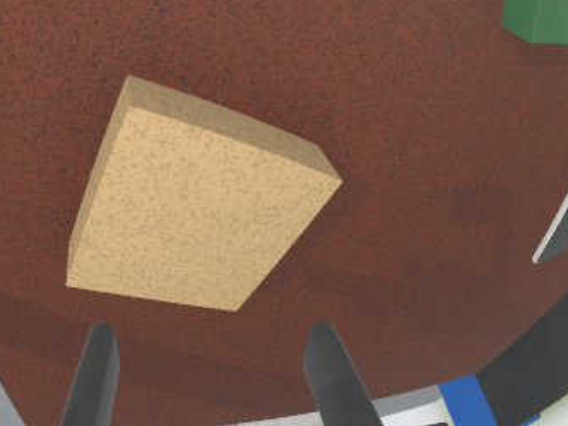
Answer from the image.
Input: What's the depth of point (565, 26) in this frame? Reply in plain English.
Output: Roughly 182 mm.
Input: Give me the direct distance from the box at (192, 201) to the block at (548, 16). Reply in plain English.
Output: They're about 222 mm apart.
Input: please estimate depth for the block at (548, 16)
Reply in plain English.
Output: That's 174 mm.
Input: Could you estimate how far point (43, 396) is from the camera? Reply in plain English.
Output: Its depth is about 326 mm.
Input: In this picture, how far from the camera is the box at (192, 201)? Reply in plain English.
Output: Roughly 178 mm.
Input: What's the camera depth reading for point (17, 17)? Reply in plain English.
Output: It's roughly 124 mm from the lens.
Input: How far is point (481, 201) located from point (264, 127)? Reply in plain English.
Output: Somewhere around 218 mm.
